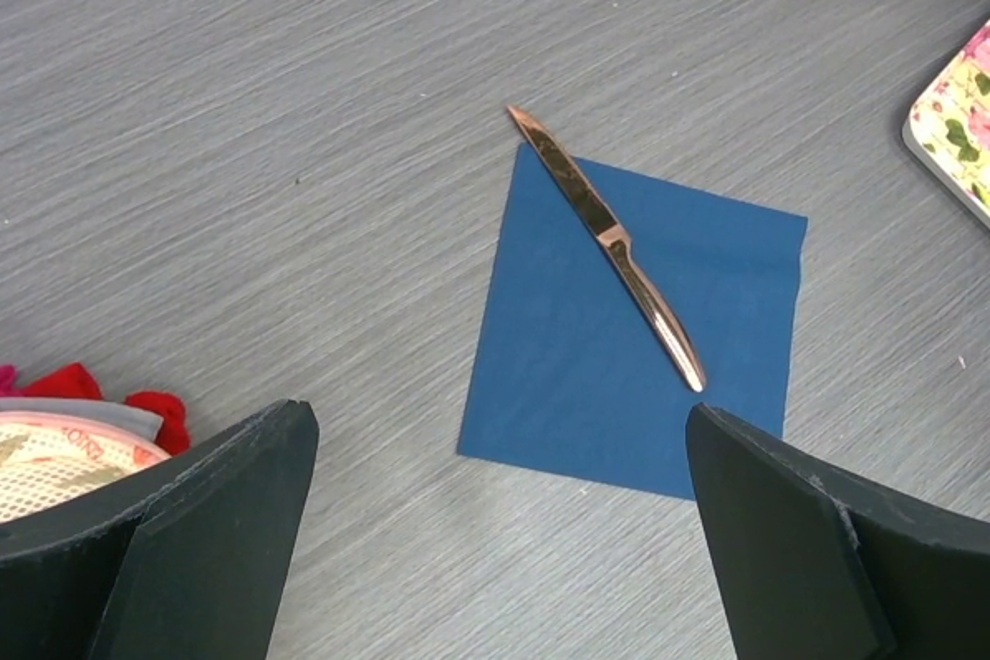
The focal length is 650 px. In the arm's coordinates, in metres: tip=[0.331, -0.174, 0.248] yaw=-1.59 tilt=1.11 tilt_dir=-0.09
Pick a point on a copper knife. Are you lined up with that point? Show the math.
Copper knife: at (610, 235)
Going straight down, the gripper lands at: (443, 463)
Error right in the image: about 0.101 m
Error up in the image: about 0.142 m
Image right, in the arm's axes = (cos(yaw), sin(yaw)) = (cos(-1.59), sin(-1.59)) = (-0.019, -1.000)
Image up, in the arm's axes = (-sin(yaw), cos(yaw)) = (1.000, -0.019)
Move = error right * image right + error up * image up = 0.101 * (-0.019, -1.000) + 0.142 * (1.000, -0.019) = (0.140, -0.104) m
Goal = tip + move = (0.331, -0.174) + (0.140, -0.104) = (0.471, -0.278) m
Length of the move = sqrt(0.140^2 + (-0.104)^2) = 0.174 m
Lined up (within 0.02 m)? 0.174 >= 0.02, so no
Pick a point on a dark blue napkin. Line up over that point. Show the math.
Dark blue napkin: at (576, 392)
Going straight down, the gripper lands at: (443, 463)
Error right in the image: about 0.079 m
Error up in the image: about 0.042 m
Image right, in the arm's axes = (cos(yaw), sin(yaw)) = (cos(-1.59), sin(-1.59)) = (-0.019, -1.000)
Image up, in the arm's axes = (-sin(yaw), cos(yaw)) = (1.000, -0.019)
Move = error right * image right + error up * image up = 0.079 * (-0.019, -1.000) + 0.042 * (1.000, -0.019) = (0.040, -0.080) m
Goal = tip + move = (0.331, -0.174) + (0.040, -0.080) = (0.371, -0.254) m
Length of the move = sqrt(0.040^2 + (-0.080)^2) = 0.089 m
Already lined up (within 0.02 m)? 0.089 >= 0.02, so no
